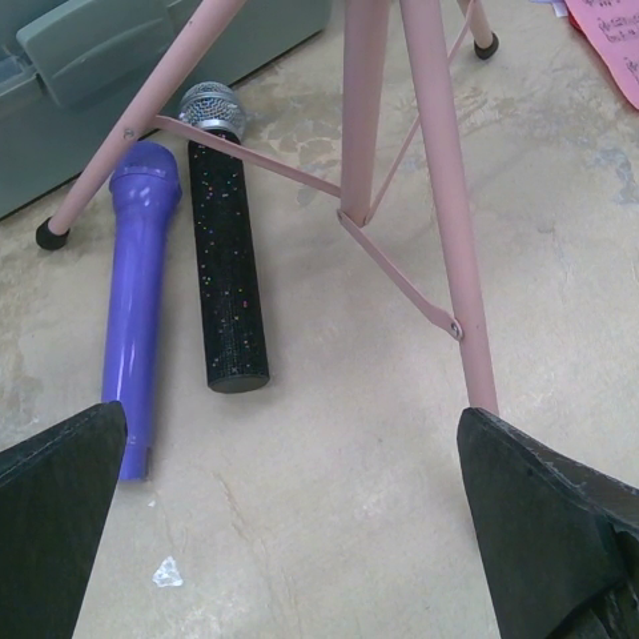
Which direction, left or right, do you sweep the purple microphone @ (144, 187) to get it farther from the gripper, as the camera sees it? Answer: left
Does dragging the purple microphone @ (144, 187) leftward take it away from the middle of the image? Answer: yes
